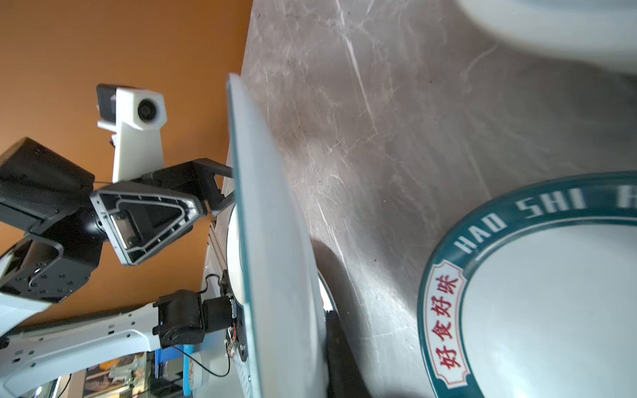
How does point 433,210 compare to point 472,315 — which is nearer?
point 472,315

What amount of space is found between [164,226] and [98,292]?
0.711 m

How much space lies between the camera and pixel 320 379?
0.065 metres

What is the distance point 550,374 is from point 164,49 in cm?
74.0

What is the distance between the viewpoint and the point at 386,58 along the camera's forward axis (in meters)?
0.229

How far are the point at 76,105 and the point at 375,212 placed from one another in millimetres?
653

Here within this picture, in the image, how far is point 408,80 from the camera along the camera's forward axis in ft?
0.686

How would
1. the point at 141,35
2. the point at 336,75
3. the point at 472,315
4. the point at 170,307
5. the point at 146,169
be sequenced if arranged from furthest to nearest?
the point at 141,35
the point at 170,307
the point at 336,75
the point at 146,169
the point at 472,315

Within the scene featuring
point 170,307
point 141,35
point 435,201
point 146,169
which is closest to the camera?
point 435,201

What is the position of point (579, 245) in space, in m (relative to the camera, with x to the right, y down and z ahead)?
(0.135, 0.022, 0.124)

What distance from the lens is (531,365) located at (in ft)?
0.457

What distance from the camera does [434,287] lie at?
172 mm

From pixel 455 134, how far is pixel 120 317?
56.4cm

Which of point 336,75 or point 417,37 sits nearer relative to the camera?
point 417,37

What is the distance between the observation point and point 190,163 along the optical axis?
257mm

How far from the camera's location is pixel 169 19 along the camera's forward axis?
498mm

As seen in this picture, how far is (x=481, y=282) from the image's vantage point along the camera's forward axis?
157 mm

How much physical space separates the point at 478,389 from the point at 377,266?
4.00 inches

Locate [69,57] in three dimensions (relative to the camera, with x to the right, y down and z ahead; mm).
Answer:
(-504, -268, 442)

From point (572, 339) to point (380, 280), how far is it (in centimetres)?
12.3

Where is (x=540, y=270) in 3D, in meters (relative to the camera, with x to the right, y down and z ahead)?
(0.126, 0.038, 0.136)

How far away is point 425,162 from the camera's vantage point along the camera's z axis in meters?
0.195
